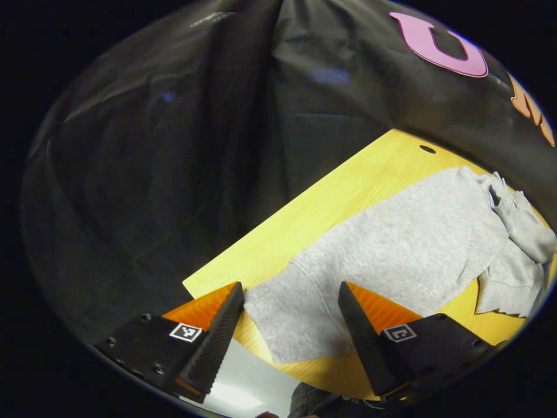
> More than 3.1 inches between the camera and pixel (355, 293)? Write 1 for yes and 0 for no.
1
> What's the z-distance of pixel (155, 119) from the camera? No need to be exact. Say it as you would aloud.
Ten inches.
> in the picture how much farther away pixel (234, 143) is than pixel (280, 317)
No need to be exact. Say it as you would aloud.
Fourteen inches.
